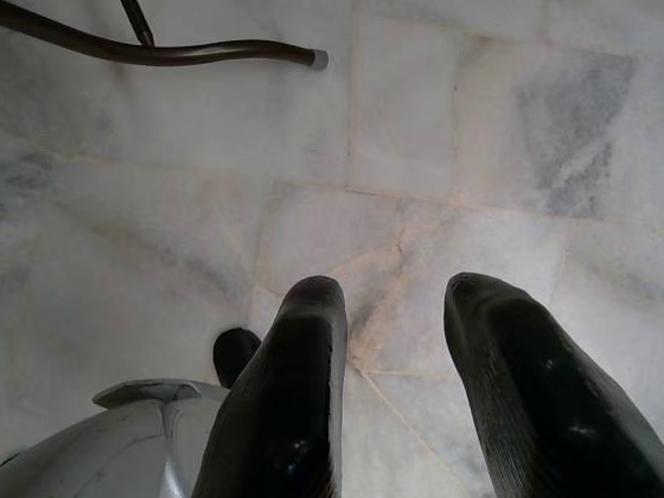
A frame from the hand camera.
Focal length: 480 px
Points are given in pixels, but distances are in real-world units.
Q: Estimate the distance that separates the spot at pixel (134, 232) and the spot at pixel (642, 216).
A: ~28.5 inches
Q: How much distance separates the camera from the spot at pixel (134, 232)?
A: ~26.6 inches
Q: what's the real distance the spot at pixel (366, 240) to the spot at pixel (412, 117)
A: ~7.5 inches
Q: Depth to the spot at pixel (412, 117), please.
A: ~27.2 inches
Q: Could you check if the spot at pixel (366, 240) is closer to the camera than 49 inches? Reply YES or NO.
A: YES
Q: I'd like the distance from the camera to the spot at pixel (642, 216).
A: ~26.4 inches
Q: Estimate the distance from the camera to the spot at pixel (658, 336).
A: ~25.7 inches
